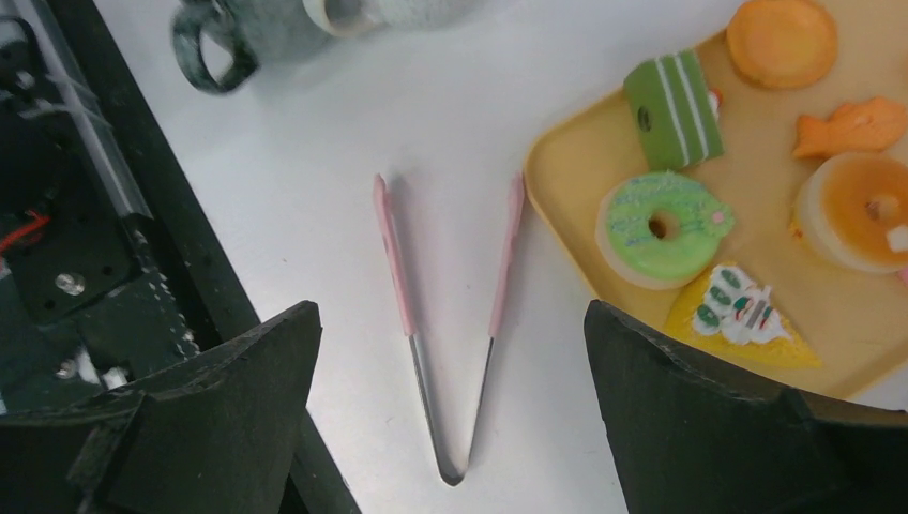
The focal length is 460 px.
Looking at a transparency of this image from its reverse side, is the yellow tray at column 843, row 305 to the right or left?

Left

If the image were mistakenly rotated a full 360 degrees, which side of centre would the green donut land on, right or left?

Right

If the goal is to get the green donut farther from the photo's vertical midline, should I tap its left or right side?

Left

